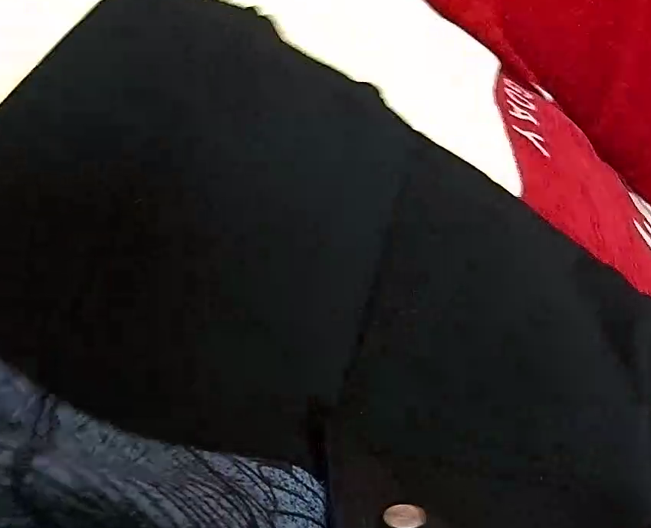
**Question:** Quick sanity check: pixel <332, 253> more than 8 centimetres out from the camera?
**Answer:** Yes

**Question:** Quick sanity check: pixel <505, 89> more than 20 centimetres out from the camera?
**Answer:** Yes

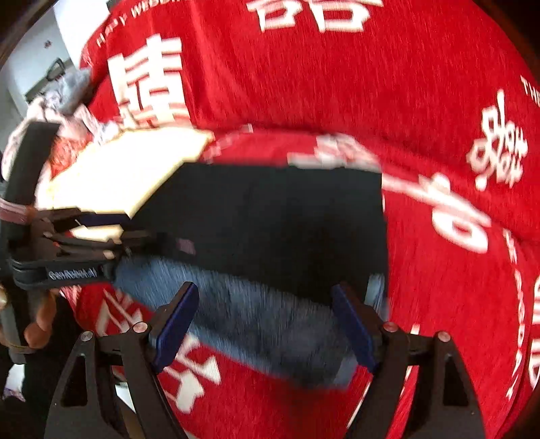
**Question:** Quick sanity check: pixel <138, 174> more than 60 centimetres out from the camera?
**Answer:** No

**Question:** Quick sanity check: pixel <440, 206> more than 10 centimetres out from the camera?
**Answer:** Yes

